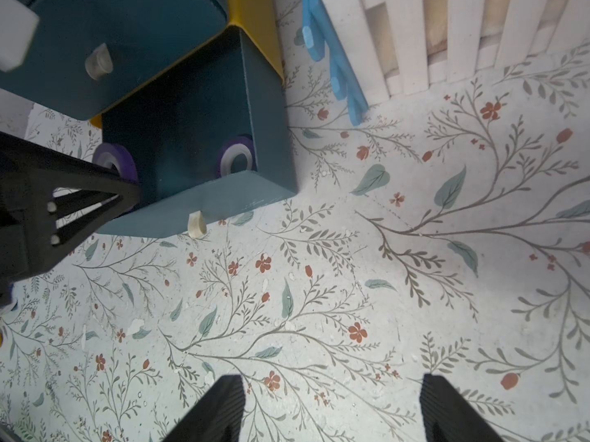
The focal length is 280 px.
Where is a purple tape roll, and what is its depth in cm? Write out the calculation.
Position in the image: (110, 155)
Endpoints: (96, 148), (136, 169)
Size in the image = √((136 - 96)² + (169 - 148)²) = 45 px
True size ≈ 4.0 cm
Distance = focal length · true size / size in the image = 280 · 4.0 / 45 = 24.9 cm
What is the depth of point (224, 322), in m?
0.270
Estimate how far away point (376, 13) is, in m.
0.159
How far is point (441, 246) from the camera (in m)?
0.203
